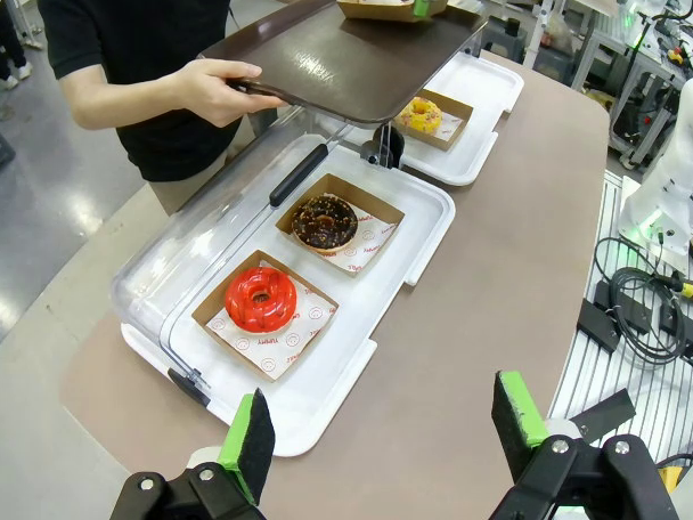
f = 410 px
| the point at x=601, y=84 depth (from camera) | 228.2 cm |
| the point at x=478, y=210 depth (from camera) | 65.4 cm |
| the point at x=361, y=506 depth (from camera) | 41.3 cm |
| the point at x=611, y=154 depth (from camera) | 214.4 cm |
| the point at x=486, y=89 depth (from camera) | 83.9 cm |
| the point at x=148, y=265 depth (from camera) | 37.2 cm |
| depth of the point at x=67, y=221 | 169.9 cm |
